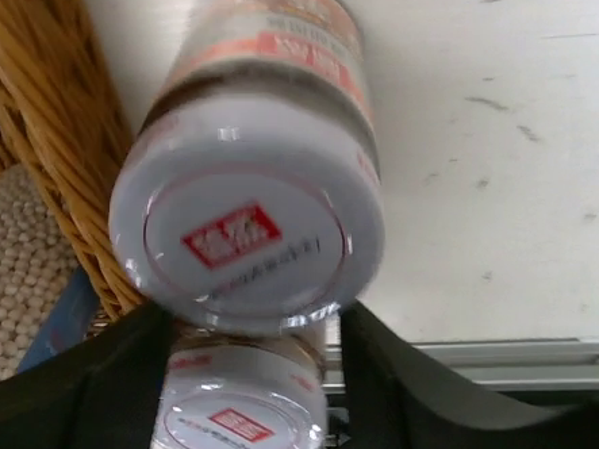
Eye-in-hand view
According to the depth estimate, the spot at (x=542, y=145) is 20.6 cm from the camera.
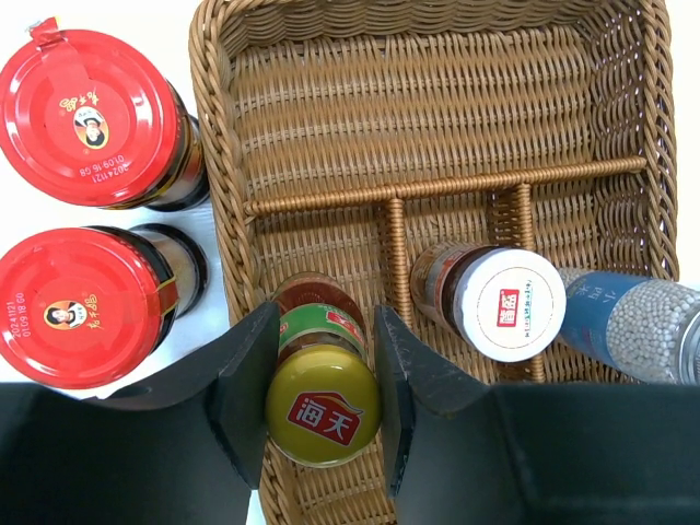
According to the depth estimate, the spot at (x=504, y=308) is 22.7 cm from the camera.
